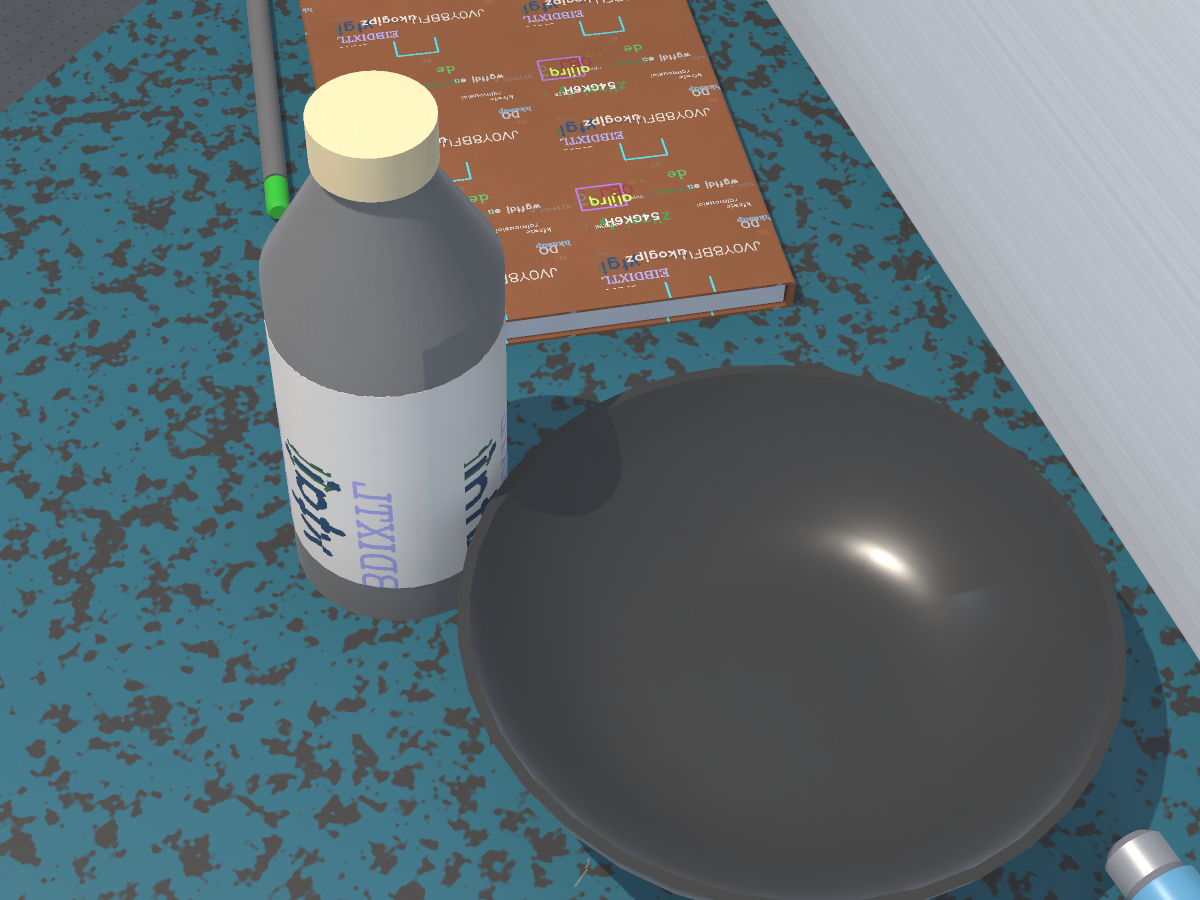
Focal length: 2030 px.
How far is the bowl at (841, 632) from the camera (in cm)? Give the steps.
Actual span ≈ 16.5 cm
Opposite edges: (458, 632), (1123, 632)
Span in pixels = 1123 - 458 = 665 px
Distance from the camera = focal length · actual span / span in pixels = 2030 · 16.5 / 665 = 50.4 cm
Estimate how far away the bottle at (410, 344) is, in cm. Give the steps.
Actual span ≈ 5.7 cm
Opposite edges: (268, 348), (505, 343)
Span in pixels = √((505 - 268)² + (348 - 343)²) = 237 px
Distance from the camera = focal length · actual span / span in pixels = 2030 · 5.7 / 237 = 48.8 cm
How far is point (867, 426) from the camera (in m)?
0.560
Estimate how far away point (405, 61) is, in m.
0.688
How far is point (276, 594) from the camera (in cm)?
55.7
